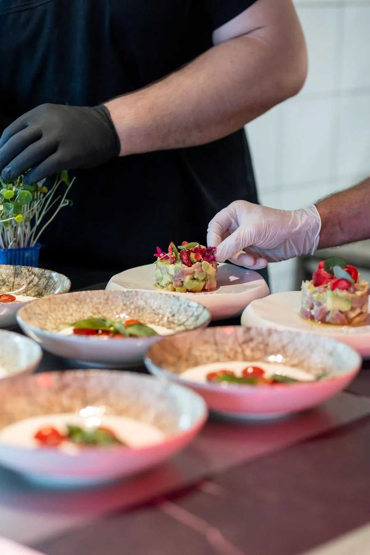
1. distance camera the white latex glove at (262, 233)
approx. 151.0cm
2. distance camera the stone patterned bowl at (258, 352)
approx. 109.1cm
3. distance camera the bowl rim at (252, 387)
approx. 93.9cm
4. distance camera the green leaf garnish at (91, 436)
approx. 87.7cm
